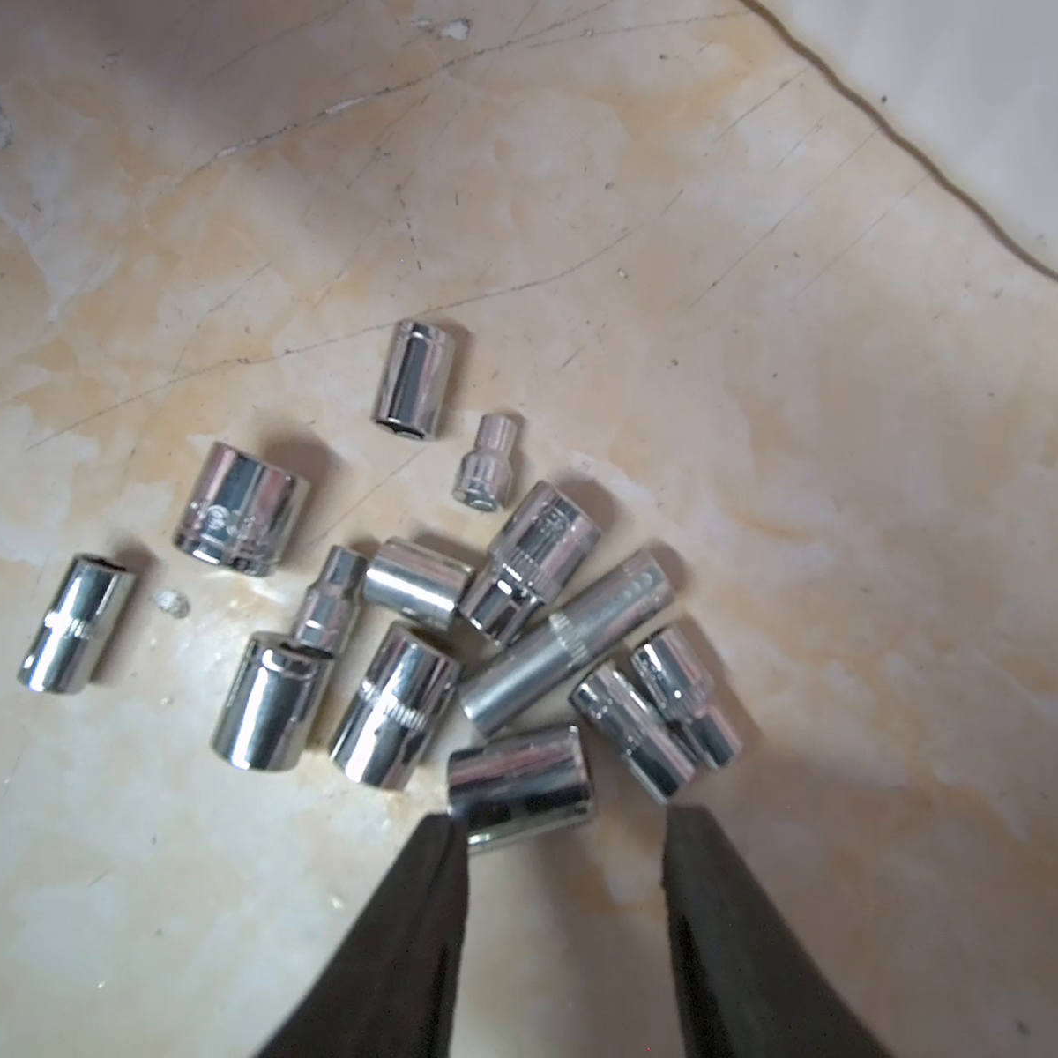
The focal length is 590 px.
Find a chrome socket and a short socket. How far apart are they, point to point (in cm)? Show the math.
Chrome socket: pixel (543, 545), depth ≈ 11.6 cm
Short socket: pixel (85, 611), depth ≈ 12.1 cm
Offset in the image plane ≈ 9.5 cm
Depth offset = 12.1 − 11.6 = 0.5 cm
Straight-line distance = √(offset in the image plane² + depth offset²) = √(9.5² + 0.5²) = 9.5 cm
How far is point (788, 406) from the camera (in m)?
0.13
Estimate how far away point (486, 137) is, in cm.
14.2
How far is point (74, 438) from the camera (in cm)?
13.7
